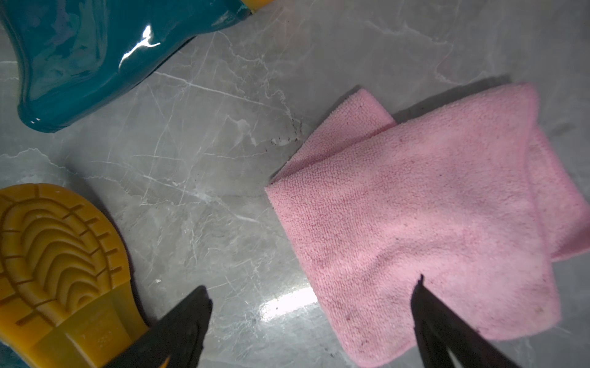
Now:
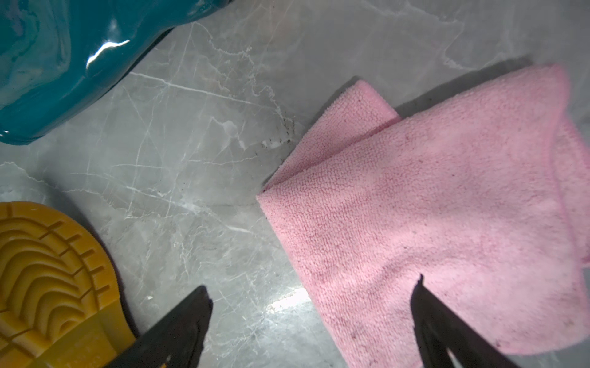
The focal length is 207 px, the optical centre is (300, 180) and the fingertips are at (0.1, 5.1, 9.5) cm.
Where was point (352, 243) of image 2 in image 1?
[350, 233]
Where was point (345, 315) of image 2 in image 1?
[341, 298]
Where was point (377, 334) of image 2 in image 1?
[369, 316]
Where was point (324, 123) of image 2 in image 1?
[329, 124]
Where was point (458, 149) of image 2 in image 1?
[446, 153]
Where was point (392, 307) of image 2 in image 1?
[383, 293]
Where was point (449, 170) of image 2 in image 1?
[437, 171]
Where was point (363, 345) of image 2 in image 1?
[356, 326]
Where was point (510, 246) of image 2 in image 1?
[488, 239]
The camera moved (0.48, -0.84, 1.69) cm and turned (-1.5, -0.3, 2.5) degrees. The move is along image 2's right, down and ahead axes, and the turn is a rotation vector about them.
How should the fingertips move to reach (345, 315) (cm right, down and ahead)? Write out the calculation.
In image 1: (341, 298)
Lens distortion: small
With the camera's turn undone = (341, 298) rotated by (1.5, 0.3, -2.5) degrees = (346, 289)
Shift in y = 289 − 315 = -26 px
Pixels from centre = 289 − 180 = 109 px
Depth = (focal length × move down − pixels from centre × move ahead) / shift = (207 × (-0.84) − 109 × 1.69) / (-26) = (-173.88 − 184.21) / (-26) = -358.09 / (-26) = 13.8 cm
Right of the camera ≈ 3.0 cm
Down from the camera ≈ 8.4 cm
Offset = (right, down, depth) − fingertips = (3.0, 8.4, 13.8) − (0.1, 5.1, 9.5) = (2.9, 3.3, 4.3) cm
Between the fingers? no
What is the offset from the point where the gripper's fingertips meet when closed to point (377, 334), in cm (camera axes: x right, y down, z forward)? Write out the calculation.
In image 1: (369, 316)
Lens distortion: small
With the camera's turn undone = (369, 316) rotated by (1.5, 0.3, -2.5) degrees = (375, 306)
Shift in y = 306 − 334 = -28 px
Pixels from centre = 306 − 180 = 126 px
Depth = (focal length × move down − pixels from centre × move ahead) / shift = (207 × (-0.84) − 126 × 1.69) / (-28) = (-173.88 − 212.94) / (-28) = -386.82 / (-28) = 13.8 cm
Right of the camera ≈ 5.1 cm
Down from the camera ≈ 9.6 cm
Offset = (right, down, depth) − fingertips = (5.1, 9.6, 13.8) − (0.1, 5.1, 9.5) = (5.0, 4.5, 4.3) cm
Between the fingers? no
